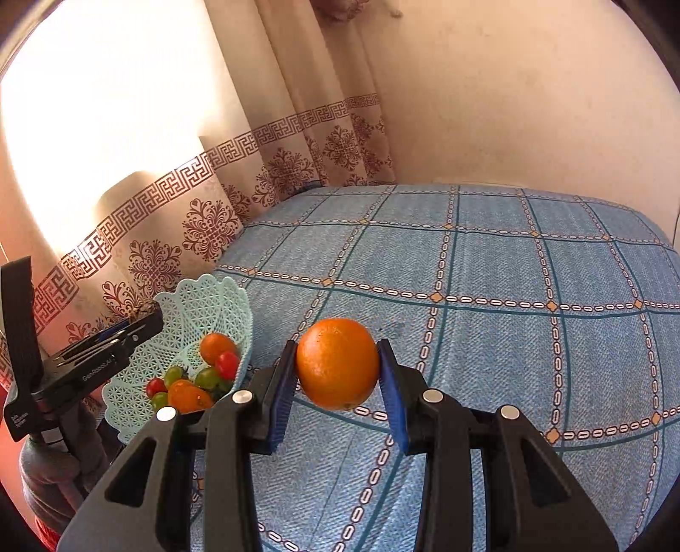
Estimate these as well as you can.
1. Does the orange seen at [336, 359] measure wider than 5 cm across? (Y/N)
N.
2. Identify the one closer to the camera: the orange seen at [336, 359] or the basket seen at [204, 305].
The orange.
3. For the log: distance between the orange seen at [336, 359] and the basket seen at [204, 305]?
259 mm.
